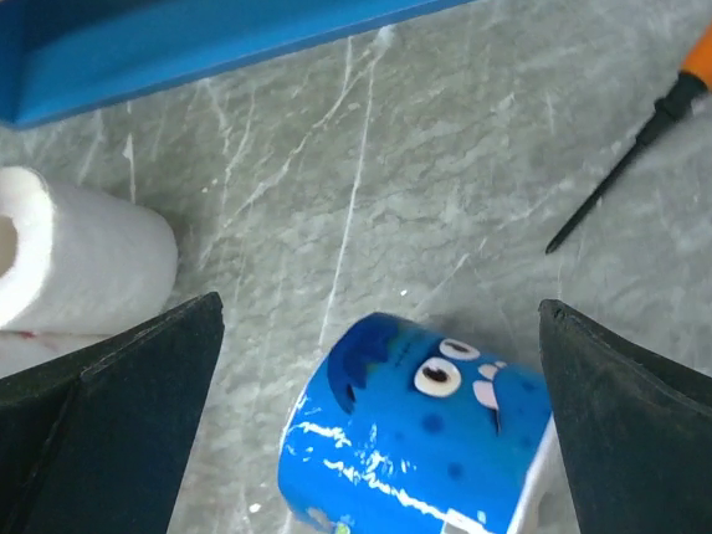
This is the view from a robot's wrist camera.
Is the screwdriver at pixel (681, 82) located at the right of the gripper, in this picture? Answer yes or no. yes
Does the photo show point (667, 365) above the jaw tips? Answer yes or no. no
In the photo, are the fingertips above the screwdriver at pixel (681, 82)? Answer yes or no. no
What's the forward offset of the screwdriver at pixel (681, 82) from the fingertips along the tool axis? 17.6 cm
